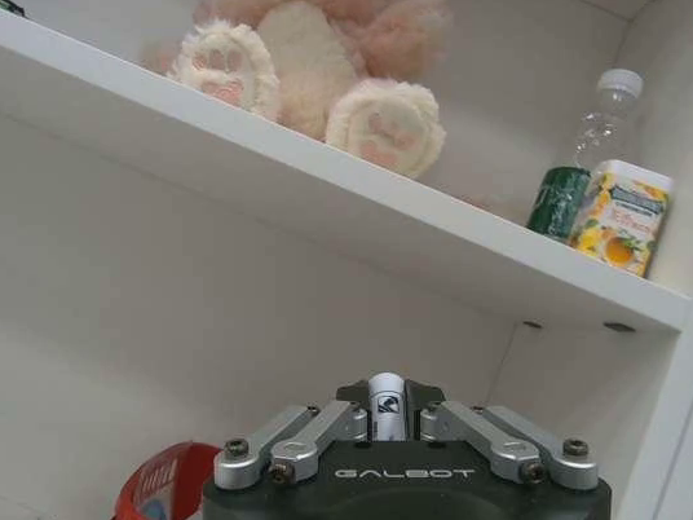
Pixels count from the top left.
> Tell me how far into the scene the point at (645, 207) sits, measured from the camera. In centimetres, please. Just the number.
30.6
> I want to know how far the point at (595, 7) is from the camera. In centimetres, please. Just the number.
52.9
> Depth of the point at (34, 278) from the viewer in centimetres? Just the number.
48.3
